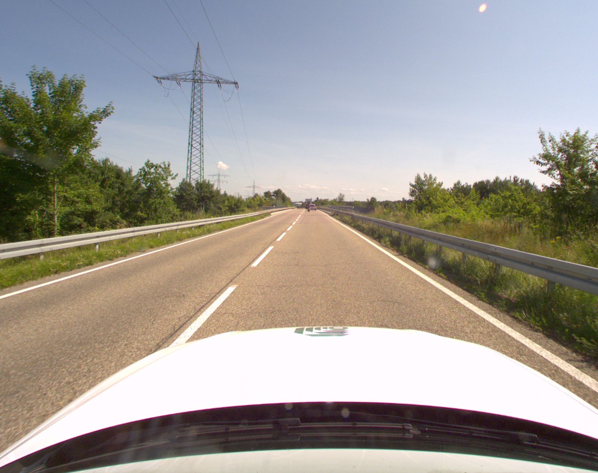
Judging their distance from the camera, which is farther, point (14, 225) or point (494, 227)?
point (14, 225)

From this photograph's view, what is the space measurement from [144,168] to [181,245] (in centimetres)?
1322

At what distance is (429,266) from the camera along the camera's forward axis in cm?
752

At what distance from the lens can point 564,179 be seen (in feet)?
41.8

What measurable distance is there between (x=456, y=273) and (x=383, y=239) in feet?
20.0

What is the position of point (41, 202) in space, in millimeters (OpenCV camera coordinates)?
(-11353, -1564, 15203)

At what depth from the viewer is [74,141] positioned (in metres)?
14.5

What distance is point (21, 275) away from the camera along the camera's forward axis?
277 inches

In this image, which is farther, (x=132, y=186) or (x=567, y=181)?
(x=132, y=186)

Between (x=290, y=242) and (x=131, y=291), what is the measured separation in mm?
8064

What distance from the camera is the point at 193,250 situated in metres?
11.7

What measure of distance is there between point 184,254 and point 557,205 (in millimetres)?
13951

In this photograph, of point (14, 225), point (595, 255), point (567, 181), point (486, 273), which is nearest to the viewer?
point (486, 273)

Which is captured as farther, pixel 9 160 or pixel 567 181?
pixel 9 160

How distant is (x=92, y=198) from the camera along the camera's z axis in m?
22.4

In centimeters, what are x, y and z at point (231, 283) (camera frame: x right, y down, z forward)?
(-133, 91, 683)

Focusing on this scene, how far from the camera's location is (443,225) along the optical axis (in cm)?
1516

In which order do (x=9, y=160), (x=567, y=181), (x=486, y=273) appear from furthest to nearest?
(x=9, y=160) → (x=567, y=181) → (x=486, y=273)

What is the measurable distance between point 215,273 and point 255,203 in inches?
2752

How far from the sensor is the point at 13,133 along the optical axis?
12.8 m

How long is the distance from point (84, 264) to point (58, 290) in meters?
2.47

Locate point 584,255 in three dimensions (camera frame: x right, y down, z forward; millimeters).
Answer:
(7193, 460, 7965)

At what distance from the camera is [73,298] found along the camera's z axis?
5.97 meters
